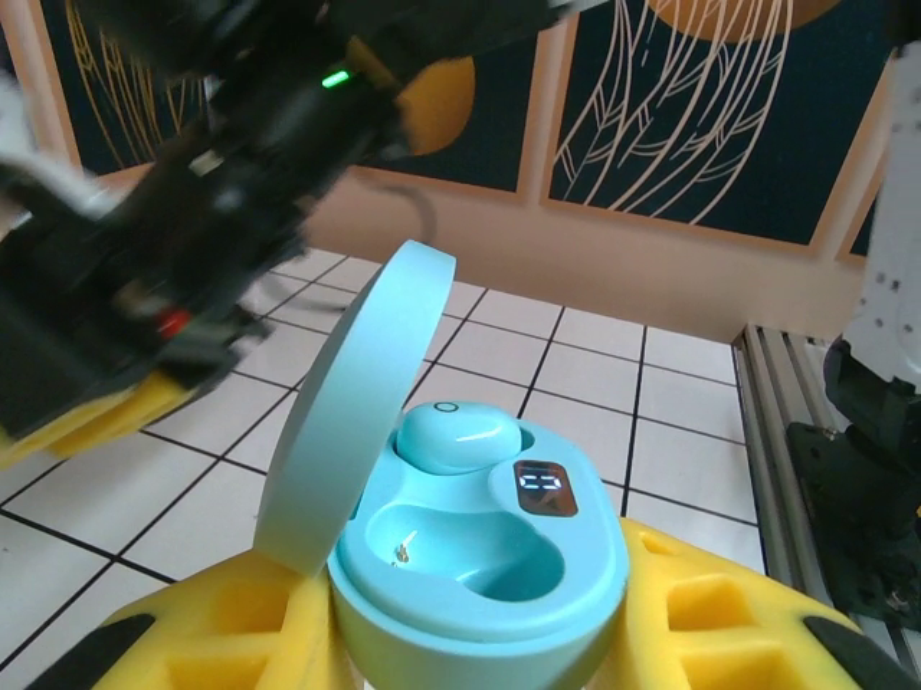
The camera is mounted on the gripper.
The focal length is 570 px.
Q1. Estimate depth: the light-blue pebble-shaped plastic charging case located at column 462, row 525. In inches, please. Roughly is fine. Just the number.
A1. 3

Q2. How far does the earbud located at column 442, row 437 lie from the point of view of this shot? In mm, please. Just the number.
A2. 85

